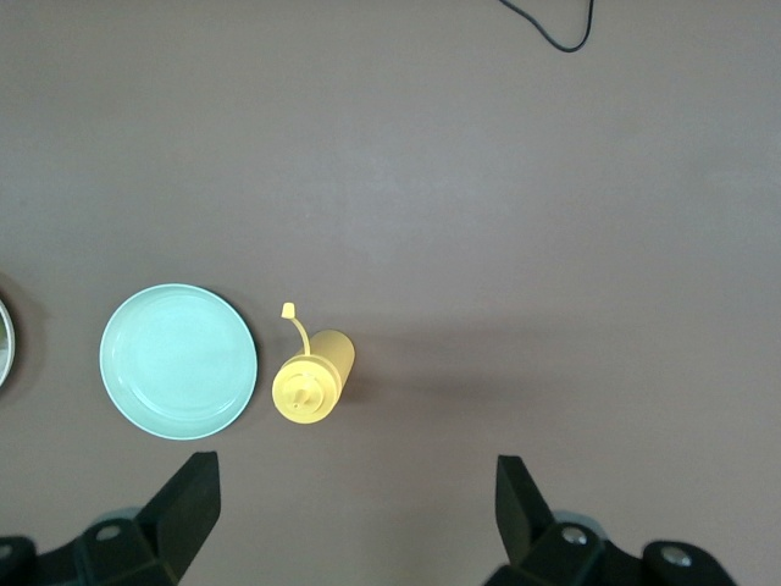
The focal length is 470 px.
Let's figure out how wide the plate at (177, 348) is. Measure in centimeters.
about 19.6 cm
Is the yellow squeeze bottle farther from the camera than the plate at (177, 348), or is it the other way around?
the plate
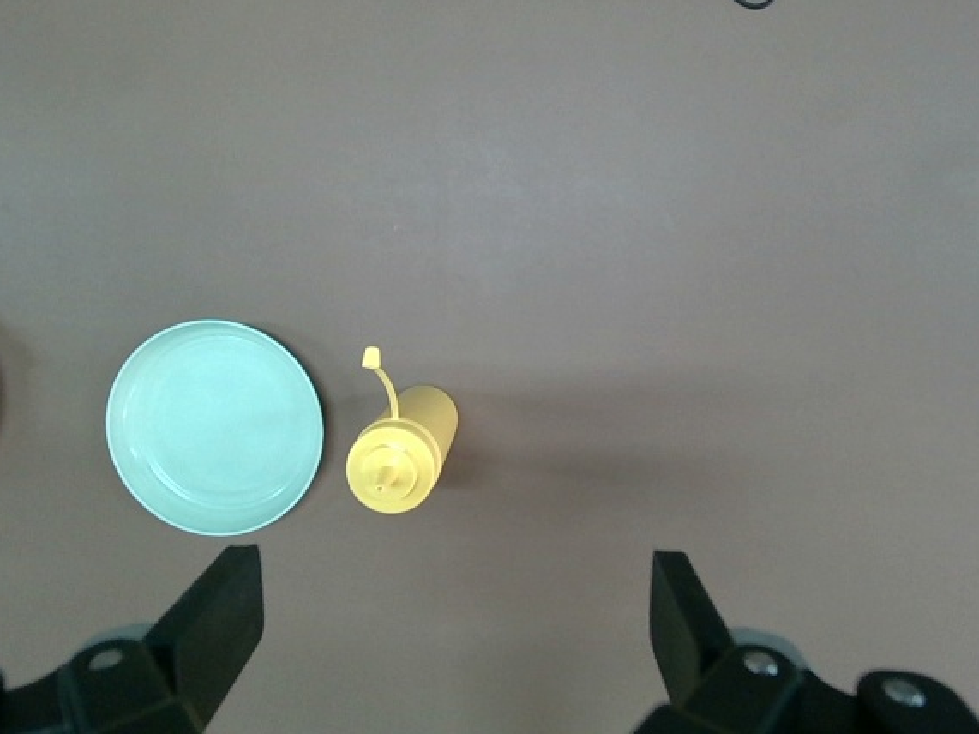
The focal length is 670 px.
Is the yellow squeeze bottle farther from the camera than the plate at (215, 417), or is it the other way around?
the plate
